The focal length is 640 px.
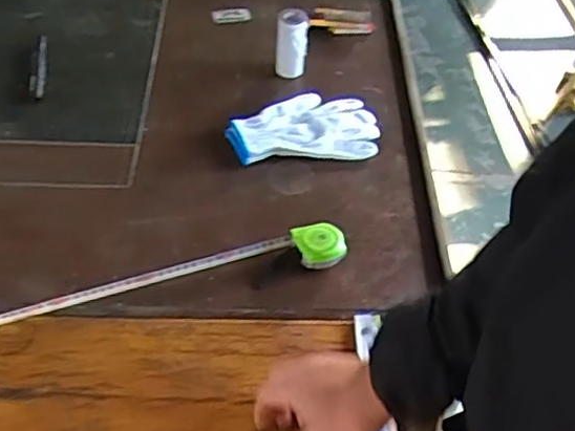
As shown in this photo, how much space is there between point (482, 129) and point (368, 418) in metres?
1.648

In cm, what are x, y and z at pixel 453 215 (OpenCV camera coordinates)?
(47.8, 0.0, 184.0)

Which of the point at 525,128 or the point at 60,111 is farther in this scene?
the point at 525,128

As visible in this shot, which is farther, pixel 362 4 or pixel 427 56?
pixel 427 56

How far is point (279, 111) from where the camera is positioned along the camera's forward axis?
0.941 m

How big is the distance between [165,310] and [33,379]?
0.156 metres

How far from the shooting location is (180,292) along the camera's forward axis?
0.768 metres

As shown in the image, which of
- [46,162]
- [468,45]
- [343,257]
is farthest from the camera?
[468,45]

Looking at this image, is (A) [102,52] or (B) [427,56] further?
(B) [427,56]

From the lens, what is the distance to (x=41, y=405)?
0.677 m

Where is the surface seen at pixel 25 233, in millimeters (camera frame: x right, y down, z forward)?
(-323, 22, 800)

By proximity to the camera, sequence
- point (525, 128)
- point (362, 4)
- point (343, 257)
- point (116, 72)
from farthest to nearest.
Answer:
1. point (525, 128)
2. point (362, 4)
3. point (116, 72)
4. point (343, 257)

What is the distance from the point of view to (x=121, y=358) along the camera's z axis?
717 millimetres

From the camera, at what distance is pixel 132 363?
71.3 cm

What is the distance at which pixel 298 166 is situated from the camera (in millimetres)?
906

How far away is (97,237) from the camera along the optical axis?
0.813m

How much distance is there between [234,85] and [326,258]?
37.0 centimetres

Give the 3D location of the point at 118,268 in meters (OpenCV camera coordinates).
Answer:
(-0.202, 0.064, 0.771)

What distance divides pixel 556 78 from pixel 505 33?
30.1cm

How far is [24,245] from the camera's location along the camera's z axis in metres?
0.788

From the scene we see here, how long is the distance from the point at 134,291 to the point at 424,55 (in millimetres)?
1799

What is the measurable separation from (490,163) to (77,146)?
142.5 centimetres

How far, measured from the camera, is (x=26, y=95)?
0.969 meters
